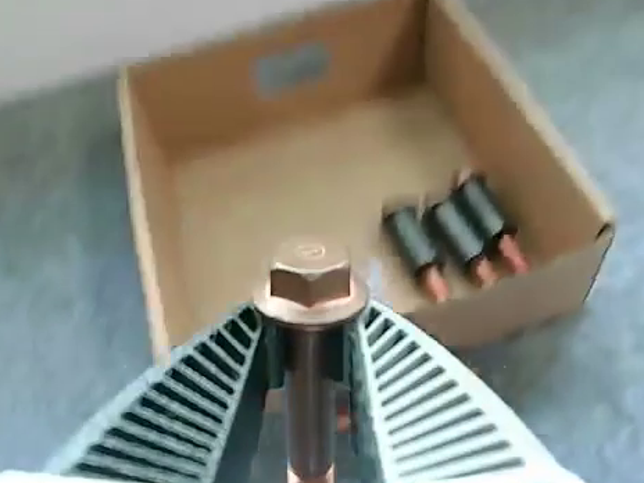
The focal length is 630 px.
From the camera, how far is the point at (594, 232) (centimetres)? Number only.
25.4
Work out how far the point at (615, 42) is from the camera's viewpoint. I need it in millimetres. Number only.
406
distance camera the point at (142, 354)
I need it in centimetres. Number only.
31.5
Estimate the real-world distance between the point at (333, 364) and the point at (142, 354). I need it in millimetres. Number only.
216
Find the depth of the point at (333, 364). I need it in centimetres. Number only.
12.2
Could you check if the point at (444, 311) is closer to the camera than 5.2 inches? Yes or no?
no
